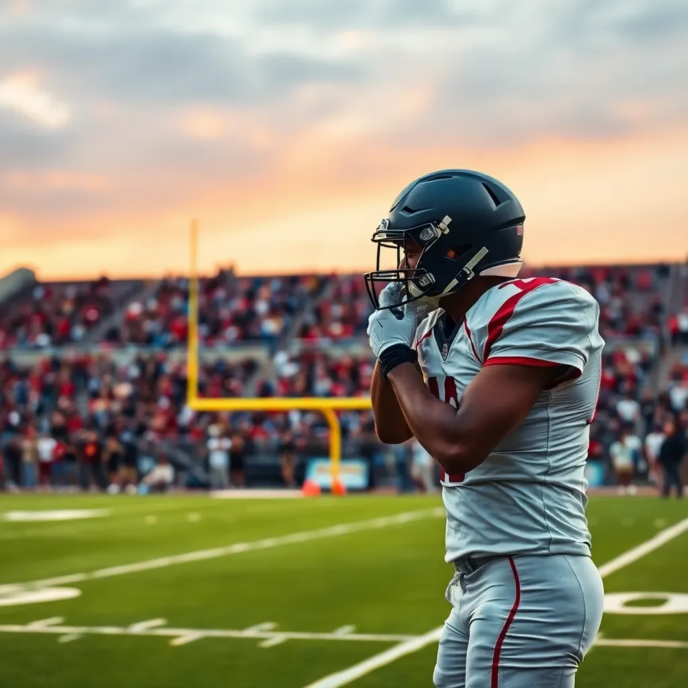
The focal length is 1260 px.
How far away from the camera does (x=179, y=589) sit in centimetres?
920

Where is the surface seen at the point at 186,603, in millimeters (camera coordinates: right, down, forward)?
(-1056, 1736, 8477)

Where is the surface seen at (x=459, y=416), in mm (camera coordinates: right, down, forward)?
(230, 143, 2508)

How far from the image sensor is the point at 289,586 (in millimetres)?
9398

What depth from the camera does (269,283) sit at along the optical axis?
34.7 meters

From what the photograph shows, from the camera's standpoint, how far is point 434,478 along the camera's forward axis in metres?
25.0

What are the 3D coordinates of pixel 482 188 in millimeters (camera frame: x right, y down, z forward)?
(305, -343, 2791)

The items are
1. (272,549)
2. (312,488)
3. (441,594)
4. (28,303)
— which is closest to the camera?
(441,594)

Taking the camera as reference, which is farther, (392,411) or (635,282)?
(635,282)

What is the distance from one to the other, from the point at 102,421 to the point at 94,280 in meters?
10.7

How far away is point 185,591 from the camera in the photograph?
9.09m

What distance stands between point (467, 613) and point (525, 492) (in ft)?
0.97

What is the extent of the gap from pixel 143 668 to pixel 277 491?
61.4 feet

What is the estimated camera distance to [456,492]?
8.93 ft

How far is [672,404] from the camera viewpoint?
2538 cm

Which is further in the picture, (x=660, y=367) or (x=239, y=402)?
(x=660, y=367)

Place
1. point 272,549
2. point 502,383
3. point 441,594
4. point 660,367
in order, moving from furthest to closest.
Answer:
point 660,367, point 272,549, point 441,594, point 502,383

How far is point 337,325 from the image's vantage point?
31.4 metres

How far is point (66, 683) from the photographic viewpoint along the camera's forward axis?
5.86m

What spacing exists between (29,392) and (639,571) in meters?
22.6

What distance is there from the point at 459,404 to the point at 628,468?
2135 cm

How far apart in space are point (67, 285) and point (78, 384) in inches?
329

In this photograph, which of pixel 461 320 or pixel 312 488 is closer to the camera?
pixel 461 320
